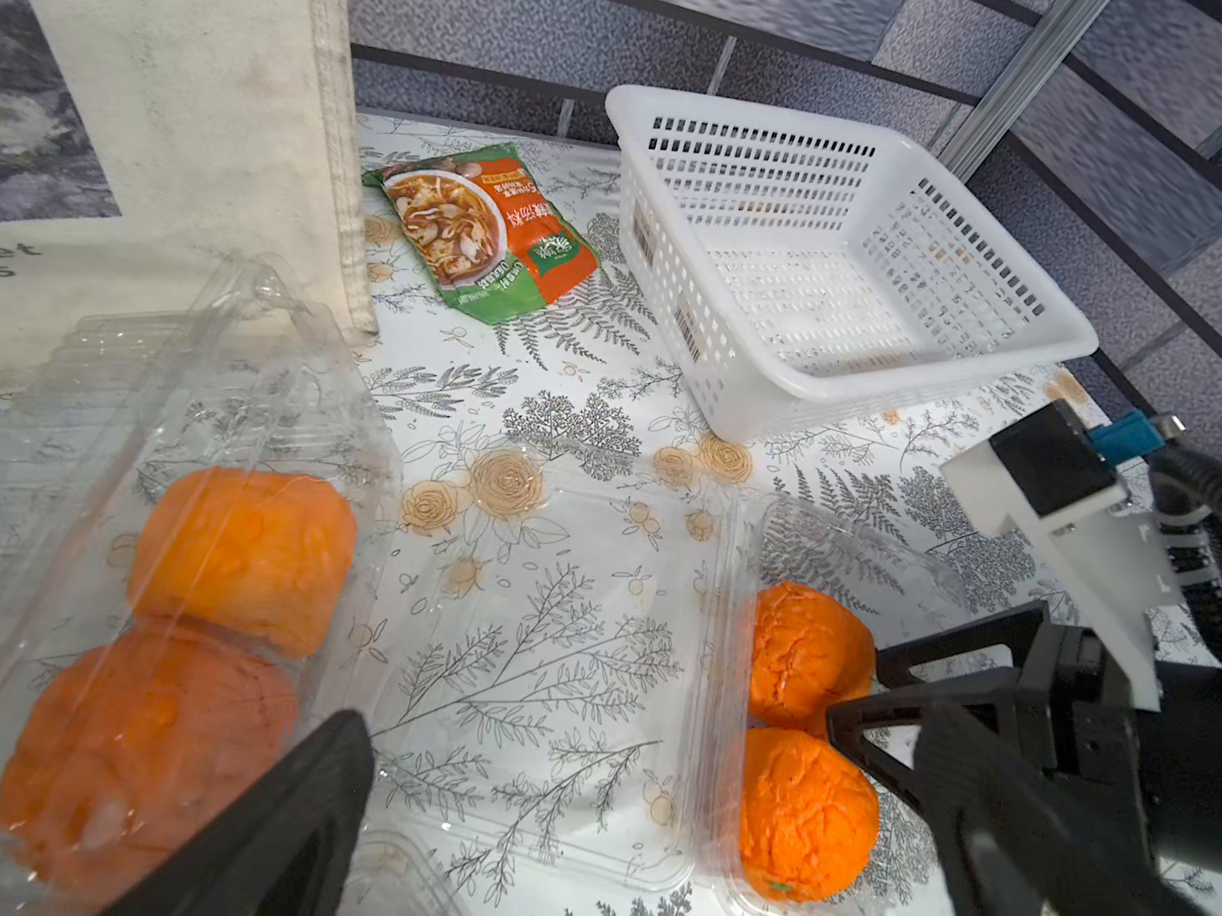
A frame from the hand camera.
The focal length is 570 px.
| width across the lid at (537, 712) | 6 inches |
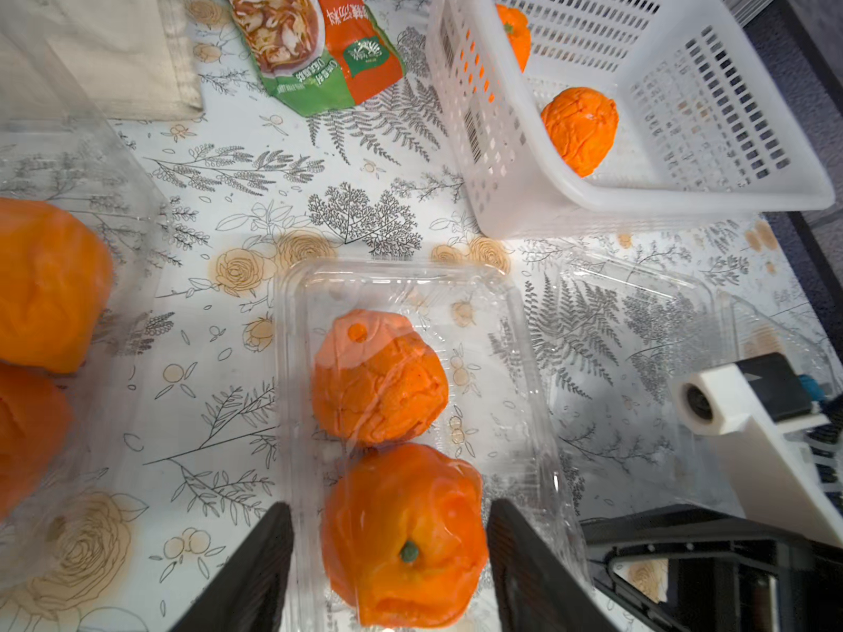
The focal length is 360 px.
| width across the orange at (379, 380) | 3 inches |
